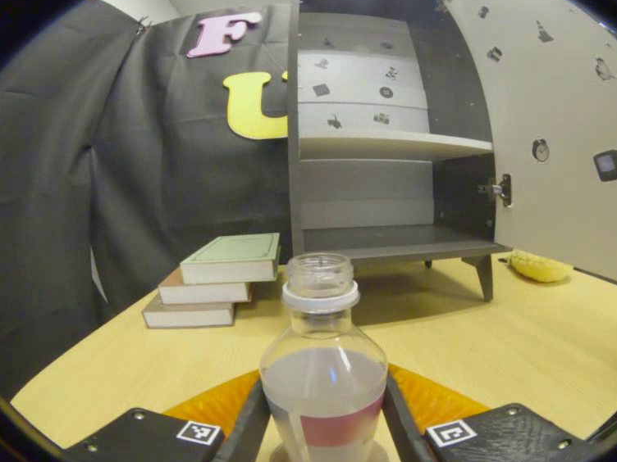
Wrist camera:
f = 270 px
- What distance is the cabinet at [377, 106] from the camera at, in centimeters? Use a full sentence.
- The z-distance from the camera to the cabinet at [377, 106] is 63 cm.
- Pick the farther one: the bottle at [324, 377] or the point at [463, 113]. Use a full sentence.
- As for the bottle at [324, 377] and the point at [463, 113], the farther away is the point at [463, 113].
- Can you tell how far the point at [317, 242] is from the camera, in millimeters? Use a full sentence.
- The point at [317, 242] is at a depth of 494 mm.
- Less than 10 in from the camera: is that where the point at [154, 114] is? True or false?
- False.
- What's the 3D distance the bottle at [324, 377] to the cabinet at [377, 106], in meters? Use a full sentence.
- The distance from the bottle at [324, 377] to the cabinet at [377, 106] is 0.73 m.
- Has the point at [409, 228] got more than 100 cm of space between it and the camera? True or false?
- False.
